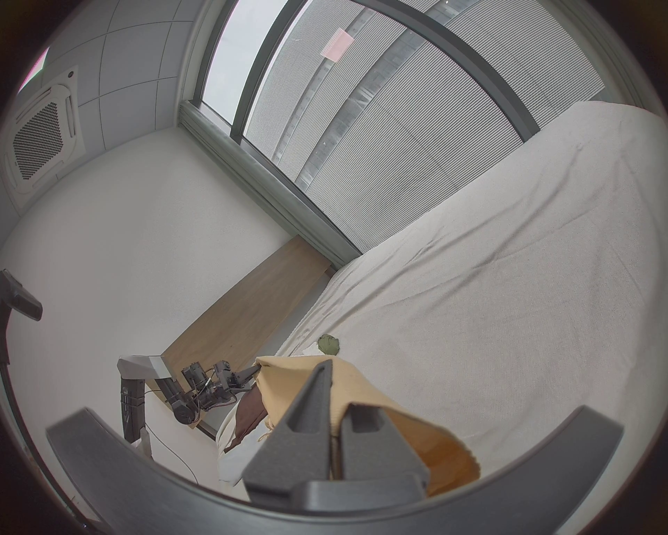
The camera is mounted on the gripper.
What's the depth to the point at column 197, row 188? Estimated at 1235 mm.
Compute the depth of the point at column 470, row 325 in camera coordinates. 245 mm.
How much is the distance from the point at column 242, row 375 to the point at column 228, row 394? Best guess: 61 mm.
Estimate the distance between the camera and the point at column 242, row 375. 395 mm.
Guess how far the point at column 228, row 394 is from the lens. Approximately 352 mm.
